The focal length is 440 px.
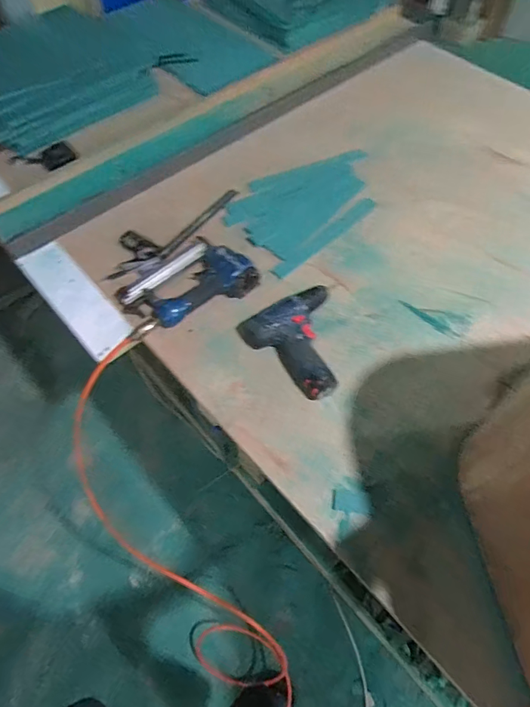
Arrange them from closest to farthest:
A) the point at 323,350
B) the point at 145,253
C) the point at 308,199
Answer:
1. the point at 323,350
2. the point at 145,253
3. the point at 308,199

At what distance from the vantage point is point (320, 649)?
124.3 centimetres

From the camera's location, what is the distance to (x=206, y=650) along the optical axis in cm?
123.1

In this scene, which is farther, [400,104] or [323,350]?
[400,104]

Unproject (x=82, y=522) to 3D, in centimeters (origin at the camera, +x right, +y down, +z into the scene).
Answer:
(-58.8, 54.2, 140.6)

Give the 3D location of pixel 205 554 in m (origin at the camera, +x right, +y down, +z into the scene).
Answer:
(-0.185, 0.619, 1.350)

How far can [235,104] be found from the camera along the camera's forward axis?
41.30 inches

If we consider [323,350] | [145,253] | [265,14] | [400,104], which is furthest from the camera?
[265,14]

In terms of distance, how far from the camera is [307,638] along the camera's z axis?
1.27 metres

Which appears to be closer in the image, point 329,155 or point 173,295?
point 173,295

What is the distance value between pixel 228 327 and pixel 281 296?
0.11 meters

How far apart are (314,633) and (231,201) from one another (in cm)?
120.3

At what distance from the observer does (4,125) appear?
1.03 meters

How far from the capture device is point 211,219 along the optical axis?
92.9cm

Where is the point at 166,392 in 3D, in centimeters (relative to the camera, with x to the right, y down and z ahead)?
(-33.9, 13.5, 151.0)

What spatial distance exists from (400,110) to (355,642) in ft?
4.69

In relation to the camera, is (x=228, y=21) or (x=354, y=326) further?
(x=228, y=21)

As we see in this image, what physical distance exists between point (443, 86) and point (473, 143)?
176mm

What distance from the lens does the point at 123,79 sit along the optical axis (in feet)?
4.01

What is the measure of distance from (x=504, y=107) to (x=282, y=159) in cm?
57.9

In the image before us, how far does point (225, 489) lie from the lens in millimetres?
1375

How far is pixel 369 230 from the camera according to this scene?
940 mm

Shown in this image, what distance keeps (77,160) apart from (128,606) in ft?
3.87
